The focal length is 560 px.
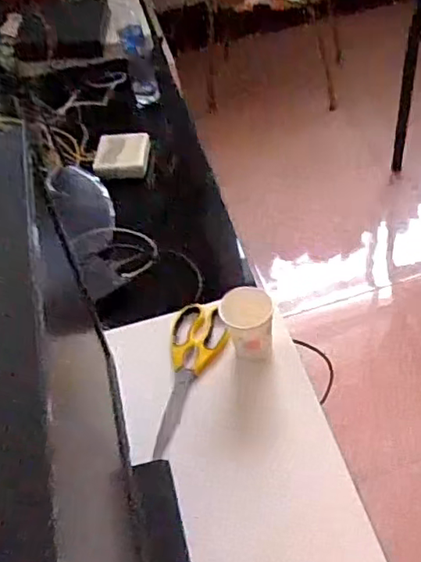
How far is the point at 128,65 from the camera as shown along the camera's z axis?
5.474ft

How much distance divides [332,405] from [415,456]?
0.246m

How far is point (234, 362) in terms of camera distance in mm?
772

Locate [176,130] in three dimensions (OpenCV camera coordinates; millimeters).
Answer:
(-73, -370, 1626)

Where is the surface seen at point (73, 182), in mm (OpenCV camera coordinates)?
(-271, -182, 1286)

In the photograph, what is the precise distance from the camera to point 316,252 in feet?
8.705

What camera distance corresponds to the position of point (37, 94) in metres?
1.757

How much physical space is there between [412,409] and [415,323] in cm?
25.1

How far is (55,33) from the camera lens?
5.637 feet

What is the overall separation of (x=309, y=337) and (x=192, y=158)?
0.574 m

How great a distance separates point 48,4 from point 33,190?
730 millimetres

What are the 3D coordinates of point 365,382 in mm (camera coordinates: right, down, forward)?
(406, 268, 1405)

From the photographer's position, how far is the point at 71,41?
1.733 metres

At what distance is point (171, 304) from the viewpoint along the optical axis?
3.619ft

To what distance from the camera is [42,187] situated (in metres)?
1.245

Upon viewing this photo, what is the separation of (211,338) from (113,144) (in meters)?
0.748

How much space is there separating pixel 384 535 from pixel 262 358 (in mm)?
570

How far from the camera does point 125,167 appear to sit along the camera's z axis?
1394mm
